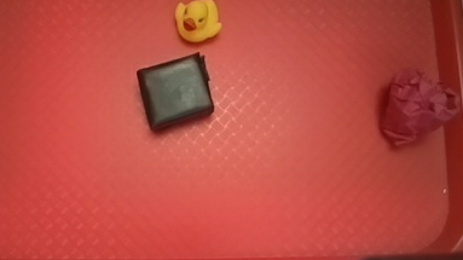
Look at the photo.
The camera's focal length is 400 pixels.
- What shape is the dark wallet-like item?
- It is roughly square with slightly rounded corners.
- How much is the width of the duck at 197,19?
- about 3.2 centimetres
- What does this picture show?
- A yellow rubber duck, a dark wallet-like item and a crumpled pinkish-purple item sit on a red textured tray.
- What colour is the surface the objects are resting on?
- Red
